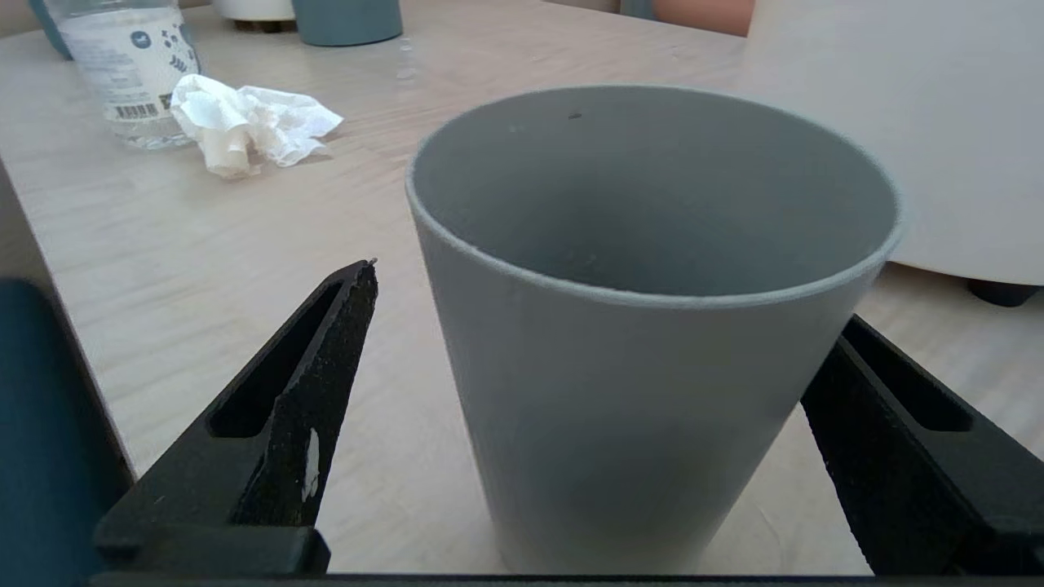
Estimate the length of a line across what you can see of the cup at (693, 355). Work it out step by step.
Real size ~ 8.3 cm
Edge pixels: (625, 85), (732, 506)
Size in pixels = sqrt((732 - 625)**2 + (506 - 85)**2) = 434 px
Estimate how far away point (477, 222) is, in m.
0.108
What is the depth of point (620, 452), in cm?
7.6
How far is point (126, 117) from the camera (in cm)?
36.9
